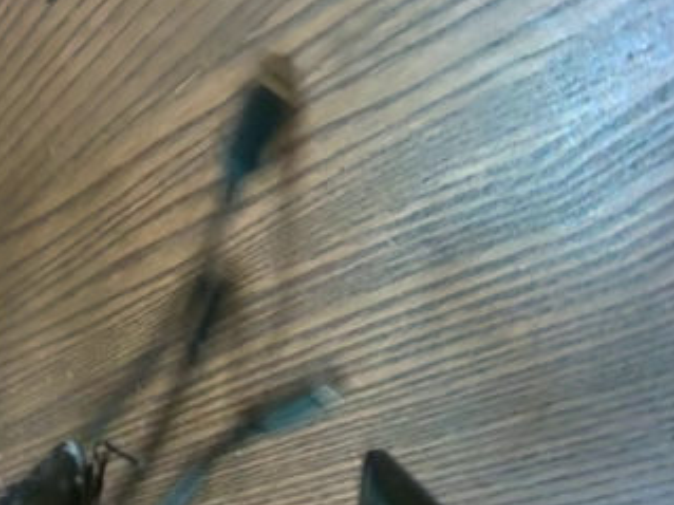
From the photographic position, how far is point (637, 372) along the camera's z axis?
0.178 meters

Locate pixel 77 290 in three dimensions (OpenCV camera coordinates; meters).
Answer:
(-0.100, 0.015, 0.254)

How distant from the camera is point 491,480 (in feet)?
0.641

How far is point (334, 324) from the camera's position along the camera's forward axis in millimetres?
210

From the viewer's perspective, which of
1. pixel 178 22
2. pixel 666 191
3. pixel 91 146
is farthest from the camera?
pixel 91 146

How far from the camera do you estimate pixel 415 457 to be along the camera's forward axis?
8.02 inches

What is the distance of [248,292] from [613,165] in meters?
0.111

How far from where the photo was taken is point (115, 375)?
0.819 feet

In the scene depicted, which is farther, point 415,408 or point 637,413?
point 415,408

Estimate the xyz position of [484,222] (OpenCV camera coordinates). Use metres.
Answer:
(0.038, -0.008, 0.188)

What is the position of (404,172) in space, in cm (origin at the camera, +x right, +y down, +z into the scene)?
(1.8, -2.2, 19.5)

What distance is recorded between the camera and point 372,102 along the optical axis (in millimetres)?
197

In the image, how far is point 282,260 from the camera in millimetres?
215

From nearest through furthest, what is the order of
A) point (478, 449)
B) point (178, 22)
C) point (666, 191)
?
point (666, 191) → point (478, 449) → point (178, 22)

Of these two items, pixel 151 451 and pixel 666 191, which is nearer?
pixel 666 191

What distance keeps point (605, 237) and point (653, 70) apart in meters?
0.040

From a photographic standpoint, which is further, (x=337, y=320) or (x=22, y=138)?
(x=22, y=138)

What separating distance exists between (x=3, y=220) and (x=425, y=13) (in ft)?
0.614

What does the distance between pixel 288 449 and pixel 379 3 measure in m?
0.138

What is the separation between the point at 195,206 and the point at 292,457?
0.087 meters

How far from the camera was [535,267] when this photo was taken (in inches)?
7.25

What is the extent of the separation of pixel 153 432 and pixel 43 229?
0.090 metres

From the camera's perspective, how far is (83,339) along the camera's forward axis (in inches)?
10.03
